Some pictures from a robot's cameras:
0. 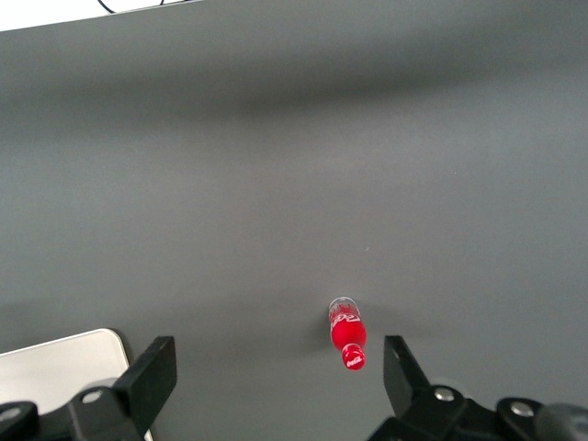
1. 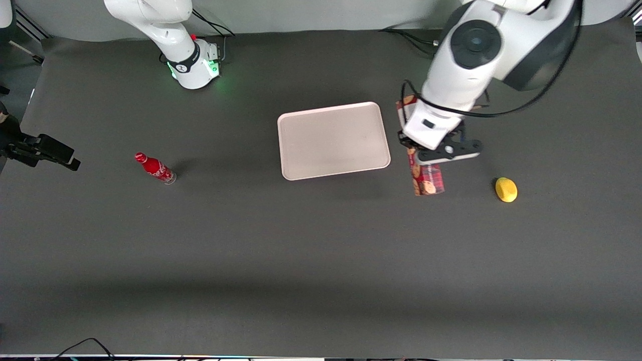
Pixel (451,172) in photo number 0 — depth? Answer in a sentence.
Pixel (451,172) in photo number 0 lies at roughly 0.610 metres from the camera.
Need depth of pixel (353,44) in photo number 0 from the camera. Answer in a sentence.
The depth of pixel (353,44) in photo number 0 is 0.600 metres.
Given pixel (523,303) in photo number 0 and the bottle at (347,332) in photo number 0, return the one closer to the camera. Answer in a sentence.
Between pixel (523,303) in photo number 0 and the bottle at (347,332) in photo number 0, the one closer to the camera is the bottle at (347,332) in photo number 0.
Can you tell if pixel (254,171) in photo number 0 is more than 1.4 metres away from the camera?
no
